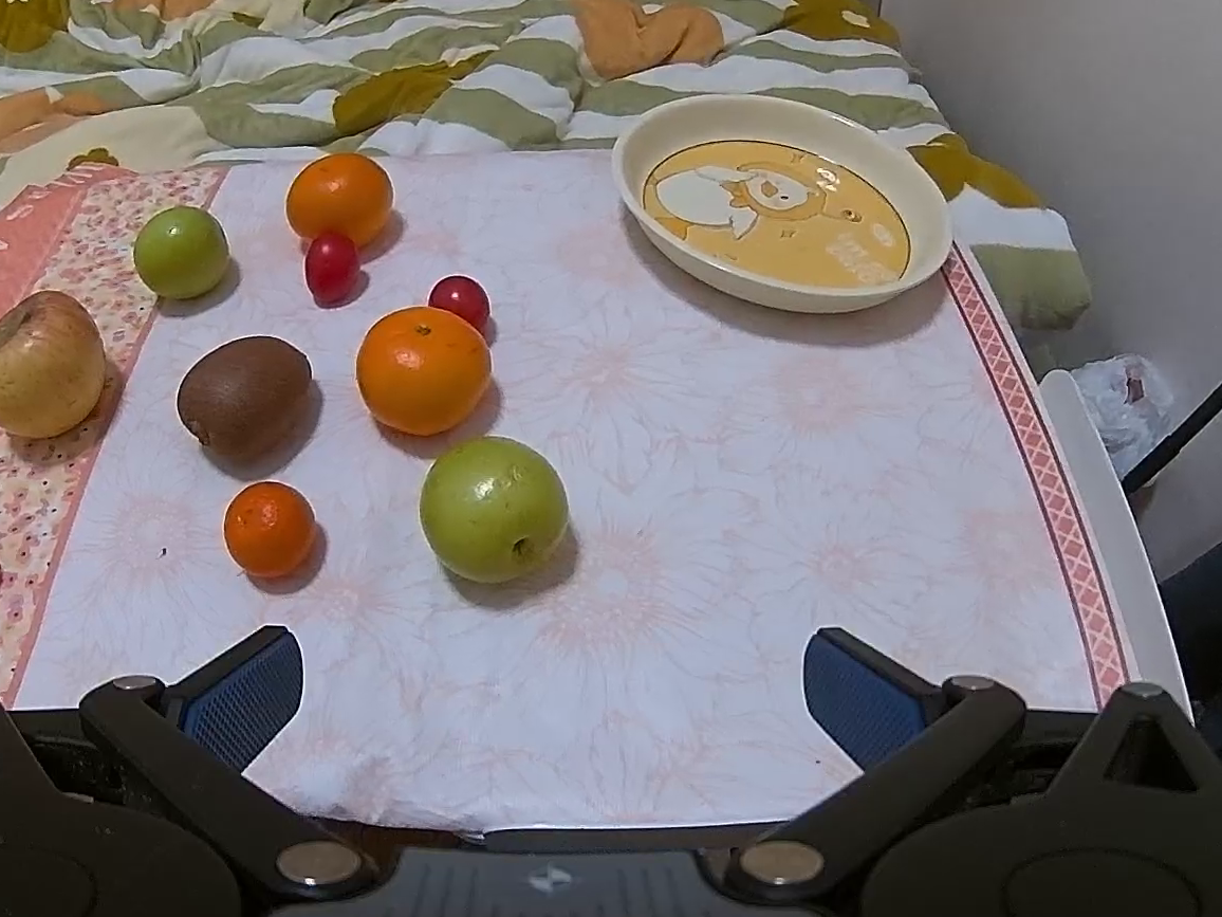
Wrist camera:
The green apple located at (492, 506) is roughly 53 mm across.
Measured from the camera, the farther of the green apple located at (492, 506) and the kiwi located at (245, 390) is the kiwi.
